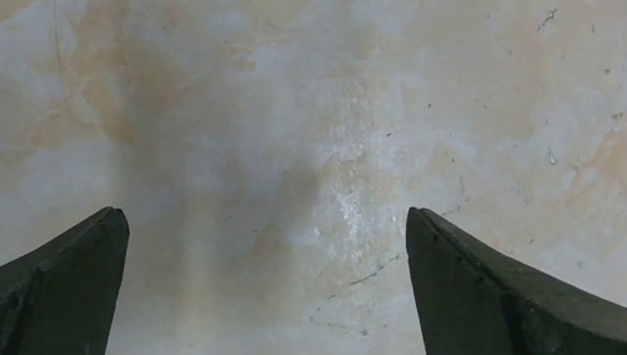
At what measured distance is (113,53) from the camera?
0.157 m

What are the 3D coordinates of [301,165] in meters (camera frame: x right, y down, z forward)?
(-0.004, -0.004, 0.182)

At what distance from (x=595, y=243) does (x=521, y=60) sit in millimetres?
81

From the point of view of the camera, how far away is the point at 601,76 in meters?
0.215

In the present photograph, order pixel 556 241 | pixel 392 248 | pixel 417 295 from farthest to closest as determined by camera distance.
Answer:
pixel 556 241, pixel 392 248, pixel 417 295

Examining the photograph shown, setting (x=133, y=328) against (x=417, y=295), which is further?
(x=133, y=328)

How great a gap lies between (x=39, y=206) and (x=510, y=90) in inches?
6.55

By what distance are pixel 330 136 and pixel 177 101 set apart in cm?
5.2

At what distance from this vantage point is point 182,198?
0.560 feet

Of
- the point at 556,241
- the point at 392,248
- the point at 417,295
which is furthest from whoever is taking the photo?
the point at 556,241

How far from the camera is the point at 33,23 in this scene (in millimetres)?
149

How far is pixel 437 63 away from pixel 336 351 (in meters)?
0.108

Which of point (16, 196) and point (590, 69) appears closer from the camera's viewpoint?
point (16, 196)

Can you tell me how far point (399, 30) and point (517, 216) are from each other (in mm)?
85

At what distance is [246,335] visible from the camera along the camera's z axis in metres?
0.185

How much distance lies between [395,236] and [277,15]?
0.087 meters

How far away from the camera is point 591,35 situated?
0.210m

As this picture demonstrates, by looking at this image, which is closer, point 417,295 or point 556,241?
point 417,295

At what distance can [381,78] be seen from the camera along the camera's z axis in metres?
0.186

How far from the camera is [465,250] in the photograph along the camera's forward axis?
0.118 metres

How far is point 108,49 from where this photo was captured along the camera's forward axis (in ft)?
0.514

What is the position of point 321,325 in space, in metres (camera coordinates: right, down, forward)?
(0.002, 0.052, 0.193)

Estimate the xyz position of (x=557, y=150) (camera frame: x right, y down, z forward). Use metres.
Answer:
(0.092, -0.011, 0.213)
